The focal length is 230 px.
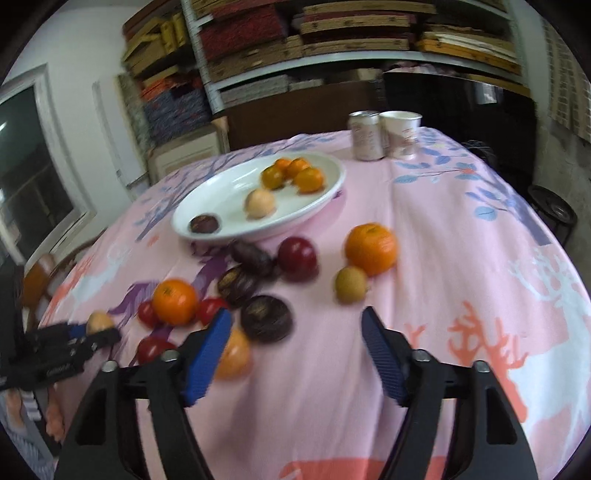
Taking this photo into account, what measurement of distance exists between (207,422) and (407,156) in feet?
1.522

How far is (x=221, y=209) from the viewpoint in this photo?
1.122 ft

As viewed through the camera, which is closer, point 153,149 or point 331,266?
point 331,266

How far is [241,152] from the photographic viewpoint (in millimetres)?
595

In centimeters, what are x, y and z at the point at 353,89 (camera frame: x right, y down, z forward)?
(27.9, -80.4, 88.7)

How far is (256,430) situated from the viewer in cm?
11.1

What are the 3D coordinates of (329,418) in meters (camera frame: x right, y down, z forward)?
(0.020, 0.101, 0.110)

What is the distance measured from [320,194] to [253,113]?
1041mm

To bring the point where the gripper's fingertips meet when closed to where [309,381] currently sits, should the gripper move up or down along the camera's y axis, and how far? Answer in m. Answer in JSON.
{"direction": "down", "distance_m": 0.049}

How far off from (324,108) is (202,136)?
70.5 cm

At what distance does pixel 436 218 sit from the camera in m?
0.214

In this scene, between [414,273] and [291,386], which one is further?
[414,273]

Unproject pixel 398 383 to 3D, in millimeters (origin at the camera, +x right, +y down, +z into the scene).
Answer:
(34, 44, 62)

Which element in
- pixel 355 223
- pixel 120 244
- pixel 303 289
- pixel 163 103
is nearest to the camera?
pixel 303 289

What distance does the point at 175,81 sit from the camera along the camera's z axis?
110.1 centimetres

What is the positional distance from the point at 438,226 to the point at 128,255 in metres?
0.462

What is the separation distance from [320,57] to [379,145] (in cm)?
89.4

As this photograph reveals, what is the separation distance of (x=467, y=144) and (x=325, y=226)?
111.7 centimetres

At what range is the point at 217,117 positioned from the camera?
43.09 inches

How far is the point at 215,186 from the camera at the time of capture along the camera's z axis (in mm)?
386

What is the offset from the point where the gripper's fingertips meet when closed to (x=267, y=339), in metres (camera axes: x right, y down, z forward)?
(-0.022, 0.026, 0.023)

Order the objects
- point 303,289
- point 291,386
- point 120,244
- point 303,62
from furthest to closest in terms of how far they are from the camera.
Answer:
1. point 303,62
2. point 120,244
3. point 303,289
4. point 291,386

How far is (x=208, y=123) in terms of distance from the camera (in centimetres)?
110.7

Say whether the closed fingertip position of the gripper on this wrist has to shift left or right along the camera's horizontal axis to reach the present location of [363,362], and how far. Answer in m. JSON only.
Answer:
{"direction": "right", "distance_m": 0.043}

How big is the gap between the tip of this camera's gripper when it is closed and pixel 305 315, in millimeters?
50

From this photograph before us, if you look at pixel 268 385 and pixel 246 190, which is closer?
pixel 268 385

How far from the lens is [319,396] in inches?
4.85
